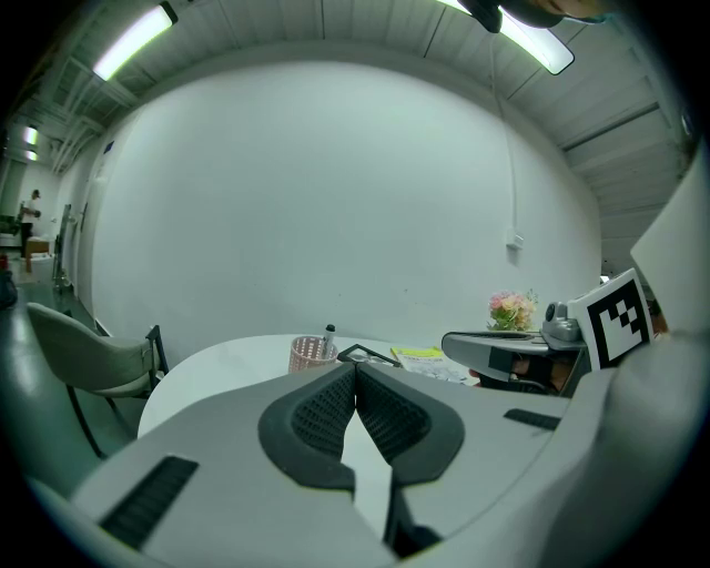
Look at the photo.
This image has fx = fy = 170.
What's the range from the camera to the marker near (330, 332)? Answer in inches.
10.5 inches
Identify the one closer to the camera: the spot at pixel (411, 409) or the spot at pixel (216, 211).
the spot at pixel (411, 409)
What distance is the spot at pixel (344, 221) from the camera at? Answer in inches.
23.9 inches
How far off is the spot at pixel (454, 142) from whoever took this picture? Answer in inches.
24.2 inches
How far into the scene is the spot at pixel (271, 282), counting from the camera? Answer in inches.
23.8 inches
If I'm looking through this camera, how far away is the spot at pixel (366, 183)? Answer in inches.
23.7 inches
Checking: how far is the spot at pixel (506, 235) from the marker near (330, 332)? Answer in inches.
37.9 inches
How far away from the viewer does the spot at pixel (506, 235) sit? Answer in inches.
26.3 inches
